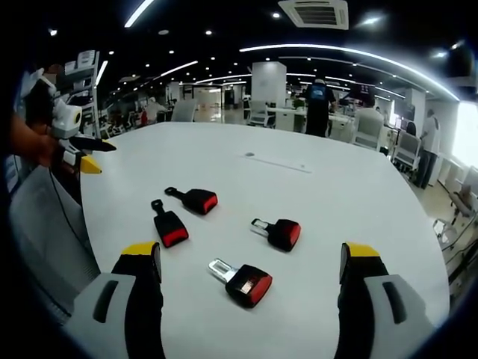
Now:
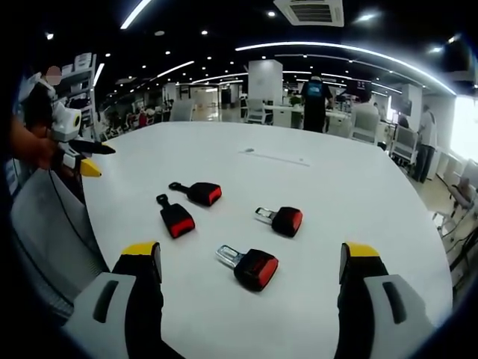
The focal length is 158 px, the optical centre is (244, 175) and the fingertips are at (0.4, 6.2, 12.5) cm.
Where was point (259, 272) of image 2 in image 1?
[251, 290]
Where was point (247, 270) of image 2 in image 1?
[239, 286]
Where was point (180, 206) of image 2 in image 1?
[174, 214]
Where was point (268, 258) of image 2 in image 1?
[261, 275]
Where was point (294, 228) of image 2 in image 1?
[291, 243]
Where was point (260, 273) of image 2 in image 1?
[252, 290]
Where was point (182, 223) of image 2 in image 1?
[175, 232]
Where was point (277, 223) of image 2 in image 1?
[274, 236]
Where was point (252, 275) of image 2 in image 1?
[244, 292]
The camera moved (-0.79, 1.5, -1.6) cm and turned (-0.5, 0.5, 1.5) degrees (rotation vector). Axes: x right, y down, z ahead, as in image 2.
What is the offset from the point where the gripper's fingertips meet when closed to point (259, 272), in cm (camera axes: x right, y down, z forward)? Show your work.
Match in image 1: (251, 290)
Lens distortion: too large to triangulate
Depth by eye ≈ 17.3 cm
Right of the camera ≈ 1.9 cm
Down from the camera ≈ 12.3 cm
Offset = (right, down, depth) - fingertips = (1.9, 12.3, 17.3) - (0.4, 6.2, 12.5) = (1.5, 6.1, 4.8) cm
Would closing now pinch that exact spot? no
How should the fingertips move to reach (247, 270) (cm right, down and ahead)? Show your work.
Match in image 1: (239, 286)
Lens distortion: too large to triangulate
Depth by eye ≈ 17.8 cm
Right of the camera ≈ 0.4 cm
Down from the camera ≈ 12.2 cm
Offset = (right, down, depth) - fingertips = (0.4, 12.2, 17.8) - (0.4, 6.2, 12.5) = (0.0, 6.0, 5.3) cm
Would closing now pinch that exact spot? no
